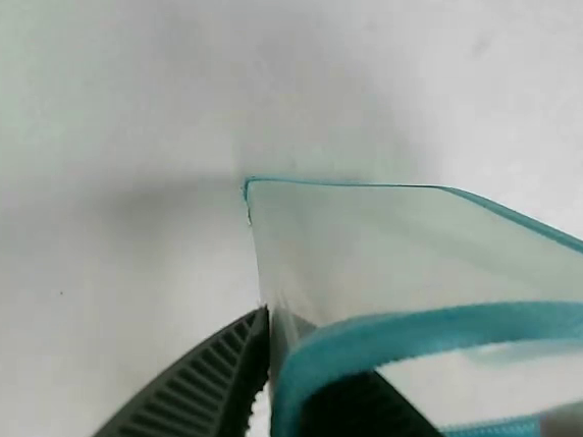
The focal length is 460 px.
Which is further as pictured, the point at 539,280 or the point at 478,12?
the point at 478,12

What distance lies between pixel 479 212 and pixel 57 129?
0.29 m

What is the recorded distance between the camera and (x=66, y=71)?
0.32 meters

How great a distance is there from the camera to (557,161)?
13.44 inches

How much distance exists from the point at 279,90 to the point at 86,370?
22.4cm

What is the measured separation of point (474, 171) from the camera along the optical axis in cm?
33.4

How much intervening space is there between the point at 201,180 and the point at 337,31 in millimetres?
151

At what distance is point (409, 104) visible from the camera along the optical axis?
0.34 m

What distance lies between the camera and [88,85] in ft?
1.04

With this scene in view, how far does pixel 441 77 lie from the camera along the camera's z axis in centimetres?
34.4

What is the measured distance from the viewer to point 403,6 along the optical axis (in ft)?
1.15

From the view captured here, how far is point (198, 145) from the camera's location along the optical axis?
0.32m

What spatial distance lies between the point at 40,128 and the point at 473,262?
29.4 cm

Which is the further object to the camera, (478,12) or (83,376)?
(478,12)

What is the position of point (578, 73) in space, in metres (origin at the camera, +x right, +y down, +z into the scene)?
(0.221, -0.112, 0.355)

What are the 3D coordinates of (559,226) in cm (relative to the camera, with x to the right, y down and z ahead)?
(19.4, 0.6, 33.3)

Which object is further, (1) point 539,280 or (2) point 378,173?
(2) point 378,173

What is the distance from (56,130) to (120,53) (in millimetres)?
69

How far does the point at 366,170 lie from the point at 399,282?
8.8cm

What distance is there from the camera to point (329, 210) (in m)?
0.29

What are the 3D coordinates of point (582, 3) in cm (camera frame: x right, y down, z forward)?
(23.2, -17.2, 36.6)
